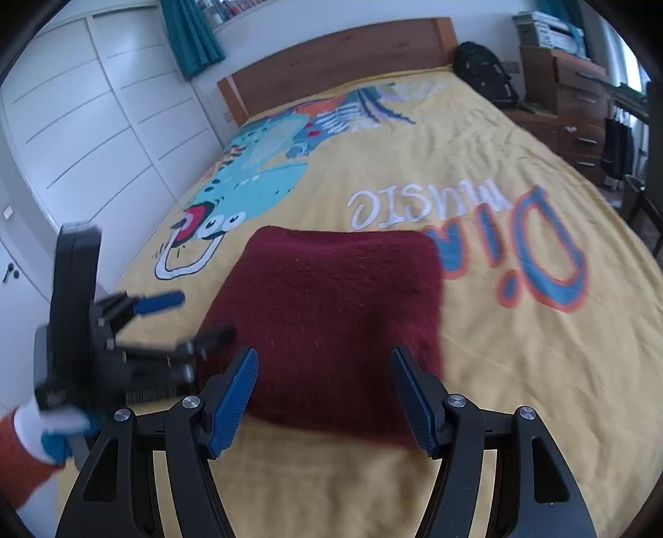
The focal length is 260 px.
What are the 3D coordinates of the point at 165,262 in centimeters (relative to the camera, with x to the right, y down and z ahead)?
(-42.3, -5.4, 58.0)

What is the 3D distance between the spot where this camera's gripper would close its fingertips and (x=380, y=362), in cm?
9.2

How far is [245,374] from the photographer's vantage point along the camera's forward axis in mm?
100

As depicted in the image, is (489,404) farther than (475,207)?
No

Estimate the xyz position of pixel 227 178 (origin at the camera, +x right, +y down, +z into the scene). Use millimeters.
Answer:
(-375, -396, 870)

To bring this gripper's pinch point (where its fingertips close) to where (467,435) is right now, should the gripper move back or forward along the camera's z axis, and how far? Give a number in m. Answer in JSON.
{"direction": "back", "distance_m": 0.072}

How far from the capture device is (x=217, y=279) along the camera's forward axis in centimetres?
42.4

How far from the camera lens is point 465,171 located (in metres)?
0.419

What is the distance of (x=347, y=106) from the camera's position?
980 millimetres

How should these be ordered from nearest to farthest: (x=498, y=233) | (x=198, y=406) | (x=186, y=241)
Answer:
(x=198, y=406)
(x=498, y=233)
(x=186, y=241)

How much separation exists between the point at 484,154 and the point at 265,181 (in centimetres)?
57.8

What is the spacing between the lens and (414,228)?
0.345 m

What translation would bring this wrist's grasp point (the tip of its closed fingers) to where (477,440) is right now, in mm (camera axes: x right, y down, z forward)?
(43, 9, -75)

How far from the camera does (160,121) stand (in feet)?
3.724

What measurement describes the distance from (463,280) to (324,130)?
2.917 ft

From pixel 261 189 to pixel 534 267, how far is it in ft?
2.068

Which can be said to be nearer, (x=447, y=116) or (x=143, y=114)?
(x=447, y=116)

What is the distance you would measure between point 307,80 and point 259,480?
1.768 m

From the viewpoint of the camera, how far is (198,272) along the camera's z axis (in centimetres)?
47.2

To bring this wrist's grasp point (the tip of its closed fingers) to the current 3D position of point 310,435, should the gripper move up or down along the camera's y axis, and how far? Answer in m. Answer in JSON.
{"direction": "down", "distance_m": 0.106}

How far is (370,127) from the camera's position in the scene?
0.764m

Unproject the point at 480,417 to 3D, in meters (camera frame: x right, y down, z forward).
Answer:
(0.050, 0.043, 0.063)

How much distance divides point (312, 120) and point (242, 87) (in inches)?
32.49

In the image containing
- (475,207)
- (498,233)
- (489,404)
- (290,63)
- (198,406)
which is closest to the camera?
(198,406)

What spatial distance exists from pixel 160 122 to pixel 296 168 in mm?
1286

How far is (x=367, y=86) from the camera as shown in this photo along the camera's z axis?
103.2 cm

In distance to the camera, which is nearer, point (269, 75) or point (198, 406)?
point (198, 406)
